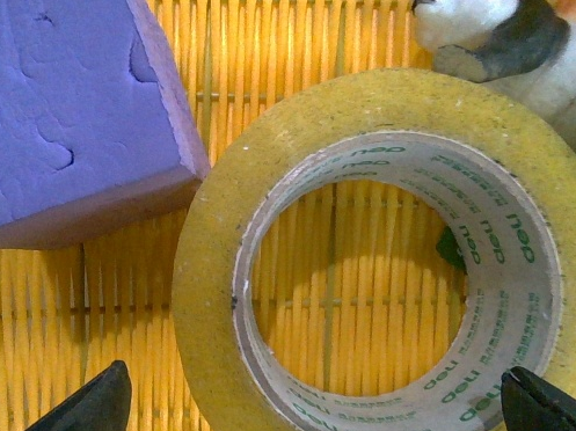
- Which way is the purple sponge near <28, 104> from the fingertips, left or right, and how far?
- Left 60 mm
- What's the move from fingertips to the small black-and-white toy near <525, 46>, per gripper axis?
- Right 62 mm; up 63 mm; forward 65 mm
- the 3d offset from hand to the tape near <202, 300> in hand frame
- Left 25 mm; up 11 mm; forward 16 mm
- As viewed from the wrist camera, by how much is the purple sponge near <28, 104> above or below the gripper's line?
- Up 53 mm
